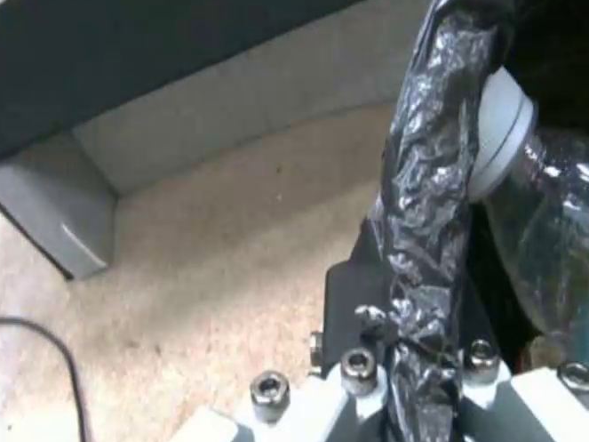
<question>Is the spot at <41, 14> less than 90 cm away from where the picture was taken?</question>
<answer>Yes</answer>
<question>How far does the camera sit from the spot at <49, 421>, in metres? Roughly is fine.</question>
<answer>0.54</answer>
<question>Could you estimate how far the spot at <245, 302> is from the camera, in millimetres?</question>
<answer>538</answer>
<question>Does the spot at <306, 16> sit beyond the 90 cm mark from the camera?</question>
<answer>No</answer>
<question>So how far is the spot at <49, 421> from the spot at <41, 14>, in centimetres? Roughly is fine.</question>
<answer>35</answer>
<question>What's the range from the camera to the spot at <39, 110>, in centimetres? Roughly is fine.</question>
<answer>47</answer>
